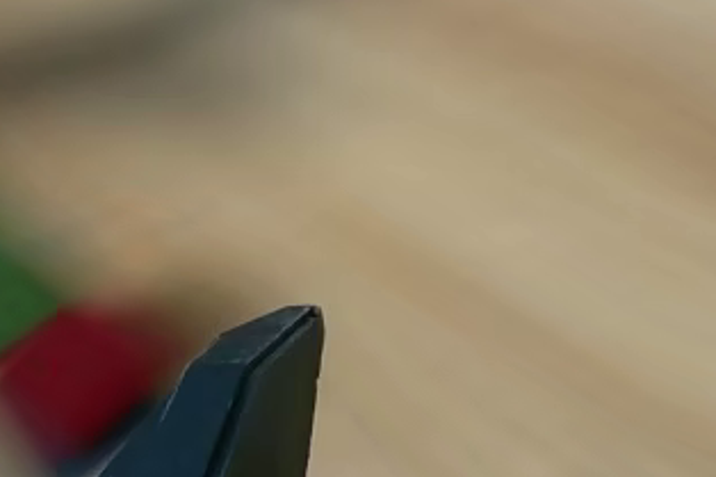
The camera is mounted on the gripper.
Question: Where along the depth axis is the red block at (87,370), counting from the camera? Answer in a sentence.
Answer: The camera is 24.8 cm from the red block at (87,370).

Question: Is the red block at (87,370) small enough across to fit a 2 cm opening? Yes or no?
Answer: No.

